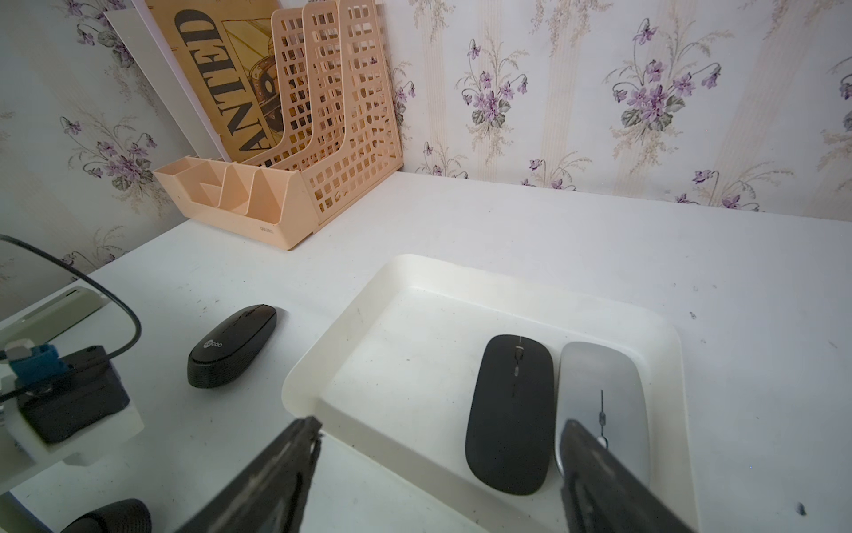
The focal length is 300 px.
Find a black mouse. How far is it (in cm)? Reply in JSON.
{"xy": [513, 407], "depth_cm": 22.1}
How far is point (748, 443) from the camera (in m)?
0.203
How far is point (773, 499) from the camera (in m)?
0.181
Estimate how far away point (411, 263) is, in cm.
34.9
